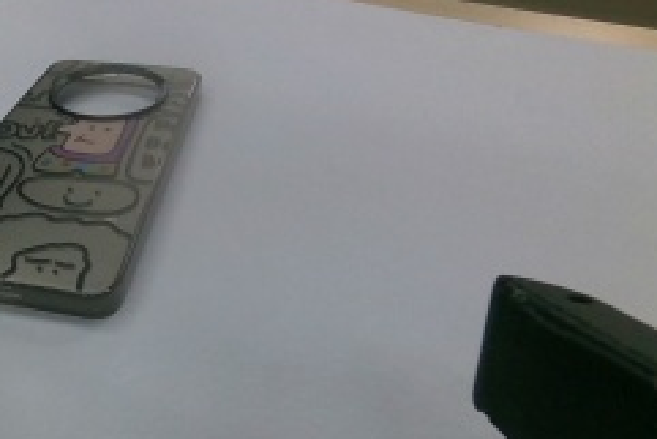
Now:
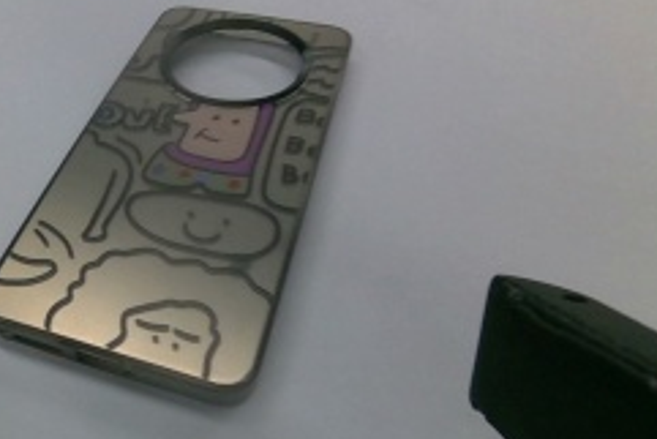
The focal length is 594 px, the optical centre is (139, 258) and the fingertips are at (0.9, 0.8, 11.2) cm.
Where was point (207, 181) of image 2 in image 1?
[83, 168]
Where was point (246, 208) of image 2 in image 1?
[114, 183]
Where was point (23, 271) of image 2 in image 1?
out of view
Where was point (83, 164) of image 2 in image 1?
out of view
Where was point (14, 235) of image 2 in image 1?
out of view
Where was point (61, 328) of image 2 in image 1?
out of view
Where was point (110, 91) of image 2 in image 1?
[7, 115]
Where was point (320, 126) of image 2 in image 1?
[173, 131]
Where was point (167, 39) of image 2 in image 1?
[55, 80]
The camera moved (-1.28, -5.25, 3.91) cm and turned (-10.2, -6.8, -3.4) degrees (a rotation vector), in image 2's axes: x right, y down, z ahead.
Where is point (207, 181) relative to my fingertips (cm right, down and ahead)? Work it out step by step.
Same point in image 1: (83, 168)
Lens distortion: small
Without the rotation = (83, 168) rotated by (10.2, 6.8, 3.4) degrees = (162, 55)
Shift in y = 55 − 181 = -126 px
Pixels from centre = 55 − 258 = -203 px
Depth = (focal length × move down − pixels from centre × move ahead) / shift = (594 × (-5.25) − (-203) × 3.91) / (-126) = (-3118.5 − (-793.73)) / (-126) = -2324.77 / (-126) = 18.5 cm
Right of the camera = (x − centre x) × depth / focal length = (207 − 139) × 18.5 / 594 = 2.1 cm
Down from the camera = (y − centre y) × depth / focal length = (181 − 258) × 18.5 / 594 = -2.4 cm
From the fingertips = (right, down, depth) − fingertips = (2.1, -2.4, 18.5) − (0.9, 0.8, 11.2) = (1.2, -3.2, 7.3) cm
Between the fingers? no
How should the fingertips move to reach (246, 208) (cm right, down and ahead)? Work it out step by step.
Same point in image 1: (114, 183)
Lens distortion: small
Without the rotation = (114, 183) rotated by (10.2, 6.8, 3.4) degrees = (193, 72)
Shift in y = 72 − 208 = -136 px
Pixels from centre = 72 − 258 = -186 px
Depth = (focal length × move down − pixels from centre × move ahead) / shift = (594 × (-5.25) − (-186) × 3.91) / (-136) = (-3118.5 − (-727.26)) / (-136) = -2391.24 / (-136) = 17.6 cm
Right of the camera = (x − centre x) × depth / focal length = (246 − 139) × 17.6 / 594 = 3.2 cm
Down from the camera = (y − centre y) × depth / focal length = (208 − 258) × 17.6 / 594 = -1.5 cm
From the fingertips = (right, down, depth) − fingertips = (3.2, -1.5, 17.6) − (0.9, 0.8, 11.2) = (2.3, -2.3, 6.4) cm
Between the fingers? no
